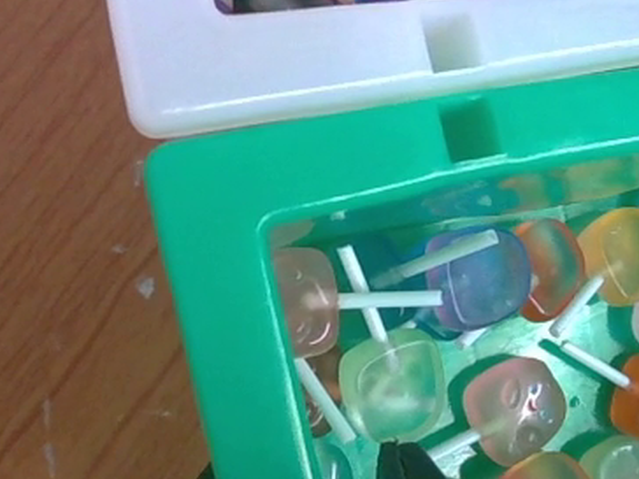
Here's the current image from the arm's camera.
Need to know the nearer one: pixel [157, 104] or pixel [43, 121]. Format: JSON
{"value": "pixel [157, 104]"}
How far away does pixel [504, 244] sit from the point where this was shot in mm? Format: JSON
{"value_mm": 138}
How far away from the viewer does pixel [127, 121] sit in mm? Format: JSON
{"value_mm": 144}
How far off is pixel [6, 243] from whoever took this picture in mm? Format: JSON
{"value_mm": 135}
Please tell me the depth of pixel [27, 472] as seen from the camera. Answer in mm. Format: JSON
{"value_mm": 133}
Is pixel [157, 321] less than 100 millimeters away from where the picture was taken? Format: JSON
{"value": false}
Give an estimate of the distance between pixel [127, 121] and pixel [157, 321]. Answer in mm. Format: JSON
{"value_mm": 42}
